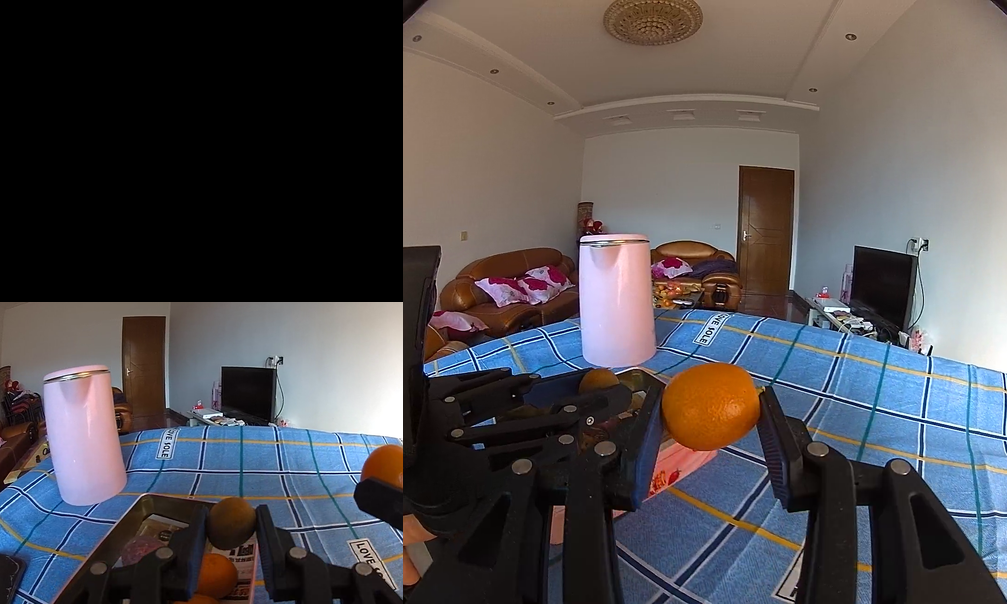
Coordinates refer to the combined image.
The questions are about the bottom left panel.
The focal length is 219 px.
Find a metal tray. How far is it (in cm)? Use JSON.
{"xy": [152, 503], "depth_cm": 26.7}
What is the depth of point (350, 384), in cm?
121.6
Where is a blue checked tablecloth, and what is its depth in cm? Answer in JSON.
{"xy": [273, 469], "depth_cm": 41.7}
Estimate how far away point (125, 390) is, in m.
3.757
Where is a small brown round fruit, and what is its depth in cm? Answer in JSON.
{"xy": [231, 522], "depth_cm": 10.4}
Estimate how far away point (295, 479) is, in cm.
39.7
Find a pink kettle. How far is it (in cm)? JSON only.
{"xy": [83, 437], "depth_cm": 26.9}
